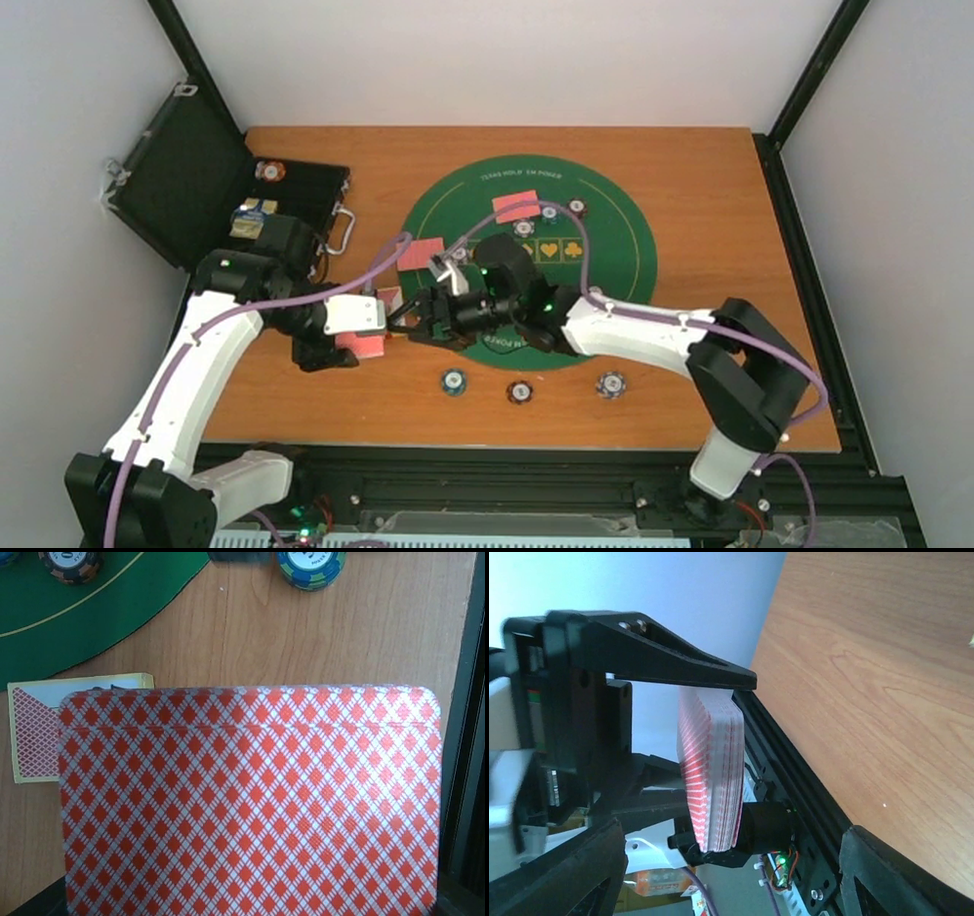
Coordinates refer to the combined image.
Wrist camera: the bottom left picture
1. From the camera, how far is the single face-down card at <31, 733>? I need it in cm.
24.5
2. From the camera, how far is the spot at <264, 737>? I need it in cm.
6.3
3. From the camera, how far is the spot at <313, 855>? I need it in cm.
6.4
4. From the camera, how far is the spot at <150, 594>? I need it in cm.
25.0
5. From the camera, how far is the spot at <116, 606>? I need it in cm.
25.3
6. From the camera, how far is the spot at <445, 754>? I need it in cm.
24.1
